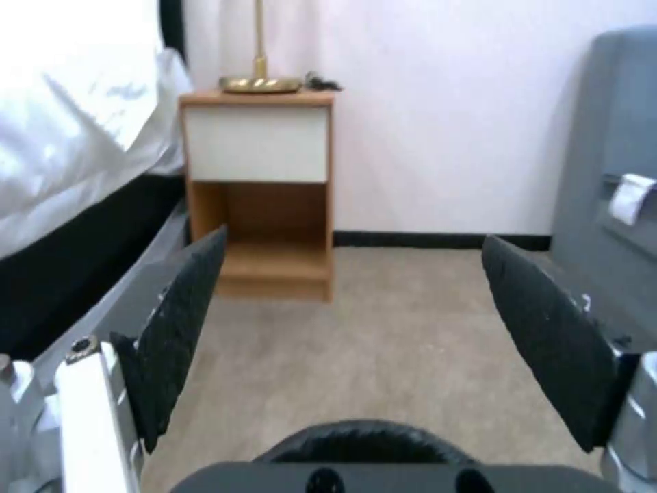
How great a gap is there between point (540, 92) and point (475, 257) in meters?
0.468

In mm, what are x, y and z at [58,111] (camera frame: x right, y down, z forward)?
(-406, -151, 494)

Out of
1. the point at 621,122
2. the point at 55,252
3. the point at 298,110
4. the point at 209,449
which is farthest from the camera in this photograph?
the point at 621,122

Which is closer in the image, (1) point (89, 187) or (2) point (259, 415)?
(1) point (89, 187)

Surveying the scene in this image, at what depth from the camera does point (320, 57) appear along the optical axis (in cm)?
112.4

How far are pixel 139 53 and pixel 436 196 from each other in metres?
0.980

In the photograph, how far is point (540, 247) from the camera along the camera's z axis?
4.136ft

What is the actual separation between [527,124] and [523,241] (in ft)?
1.055

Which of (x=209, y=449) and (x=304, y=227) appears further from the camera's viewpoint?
(x=304, y=227)

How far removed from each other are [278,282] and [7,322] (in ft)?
1.994

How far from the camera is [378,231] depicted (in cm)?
126.7

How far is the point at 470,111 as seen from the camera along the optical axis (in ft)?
3.762

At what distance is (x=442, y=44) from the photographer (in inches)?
43.20

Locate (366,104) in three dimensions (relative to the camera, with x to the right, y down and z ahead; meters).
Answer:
(0.129, -0.367, 1.155)

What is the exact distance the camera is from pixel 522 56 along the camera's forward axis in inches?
43.13

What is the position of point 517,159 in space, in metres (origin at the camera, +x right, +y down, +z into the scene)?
(0.668, -0.229, 1.183)

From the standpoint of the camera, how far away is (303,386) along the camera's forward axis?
73.4 cm

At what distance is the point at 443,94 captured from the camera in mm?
1136

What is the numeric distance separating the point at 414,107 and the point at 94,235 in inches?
38.19

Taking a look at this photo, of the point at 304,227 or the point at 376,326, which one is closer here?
the point at 376,326

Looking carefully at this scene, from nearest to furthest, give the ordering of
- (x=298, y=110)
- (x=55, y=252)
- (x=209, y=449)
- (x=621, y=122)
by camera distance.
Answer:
(x=55, y=252)
(x=209, y=449)
(x=298, y=110)
(x=621, y=122)

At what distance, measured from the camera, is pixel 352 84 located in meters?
1.141

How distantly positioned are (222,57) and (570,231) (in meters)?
1.259
